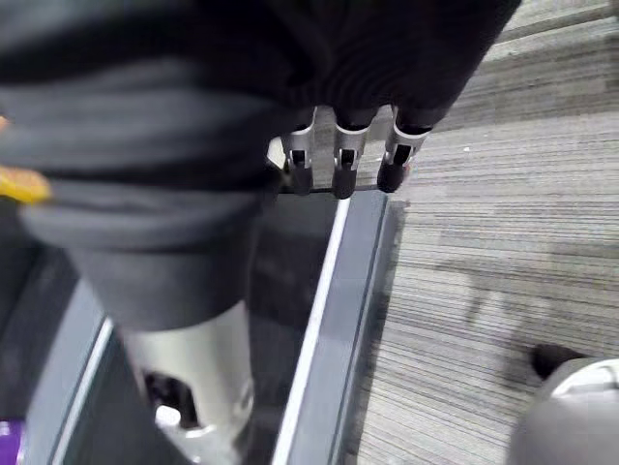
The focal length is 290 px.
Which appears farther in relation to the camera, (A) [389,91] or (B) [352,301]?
(B) [352,301]

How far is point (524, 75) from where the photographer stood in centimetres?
55.9

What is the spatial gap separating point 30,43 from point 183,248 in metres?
0.04

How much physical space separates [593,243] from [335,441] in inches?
19.74

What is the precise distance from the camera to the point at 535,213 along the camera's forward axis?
0.50 meters

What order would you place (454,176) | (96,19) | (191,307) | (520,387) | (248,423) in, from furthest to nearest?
1. (454,176)
2. (520,387)
3. (248,423)
4. (191,307)
5. (96,19)

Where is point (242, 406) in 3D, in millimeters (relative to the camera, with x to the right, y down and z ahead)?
(-17, 47, 84)

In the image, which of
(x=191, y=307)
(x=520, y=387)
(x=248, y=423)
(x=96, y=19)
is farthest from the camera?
(x=520, y=387)

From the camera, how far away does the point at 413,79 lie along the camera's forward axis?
0.07m

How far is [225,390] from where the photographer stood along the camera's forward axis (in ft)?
0.25

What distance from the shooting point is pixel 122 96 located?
0.04m

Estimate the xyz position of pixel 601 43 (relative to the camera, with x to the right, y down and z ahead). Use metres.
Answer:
(0.541, -0.362, 0.508)

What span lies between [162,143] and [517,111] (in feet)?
2.29

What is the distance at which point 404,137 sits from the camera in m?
0.12

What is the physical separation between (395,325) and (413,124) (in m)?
0.51

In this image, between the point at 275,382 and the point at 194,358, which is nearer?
the point at 194,358

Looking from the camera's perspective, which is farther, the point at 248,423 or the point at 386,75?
the point at 248,423

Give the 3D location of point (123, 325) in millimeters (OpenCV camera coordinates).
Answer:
(-40, 18, 66)

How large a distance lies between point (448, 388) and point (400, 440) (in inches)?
4.81

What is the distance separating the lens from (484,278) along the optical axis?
1.675ft

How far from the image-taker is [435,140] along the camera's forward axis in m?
0.61

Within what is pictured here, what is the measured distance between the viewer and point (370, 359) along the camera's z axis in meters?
0.57

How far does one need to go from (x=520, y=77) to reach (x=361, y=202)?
1.320 feet
